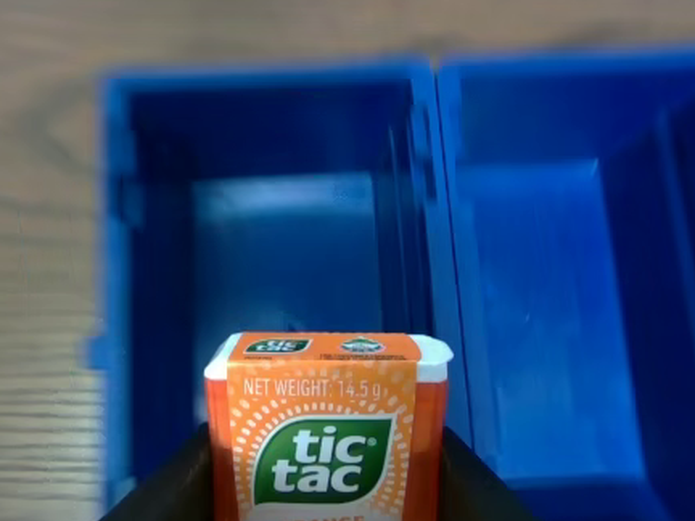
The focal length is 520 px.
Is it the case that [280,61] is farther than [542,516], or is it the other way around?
[280,61]

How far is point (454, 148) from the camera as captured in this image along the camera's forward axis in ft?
0.496

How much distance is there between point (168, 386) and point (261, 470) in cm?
10.7

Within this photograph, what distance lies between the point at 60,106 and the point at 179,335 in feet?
0.430

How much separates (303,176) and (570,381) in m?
0.142

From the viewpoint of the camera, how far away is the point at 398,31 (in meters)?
0.252

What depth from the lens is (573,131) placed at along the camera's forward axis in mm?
201

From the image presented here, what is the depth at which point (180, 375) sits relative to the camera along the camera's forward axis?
187 mm

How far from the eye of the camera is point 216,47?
24.5 centimetres

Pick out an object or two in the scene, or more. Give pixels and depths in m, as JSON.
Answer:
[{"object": "white cap", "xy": [431, 352], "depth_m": 0.078}]

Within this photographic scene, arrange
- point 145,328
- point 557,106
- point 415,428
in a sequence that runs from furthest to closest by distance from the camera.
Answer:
point 557,106, point 145,328, point 415,428

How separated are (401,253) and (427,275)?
0.116 ft

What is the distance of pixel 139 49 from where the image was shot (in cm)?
24.3

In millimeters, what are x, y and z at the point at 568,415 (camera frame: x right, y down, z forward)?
(91, 64, 219)

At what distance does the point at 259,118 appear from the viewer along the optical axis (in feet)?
0.566

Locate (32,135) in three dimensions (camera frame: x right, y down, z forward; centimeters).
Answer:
(-14.5, -5.8, 23.1)

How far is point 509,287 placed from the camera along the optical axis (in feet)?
0.746

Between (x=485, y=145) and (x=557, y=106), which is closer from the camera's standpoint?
(x=557, y=106)
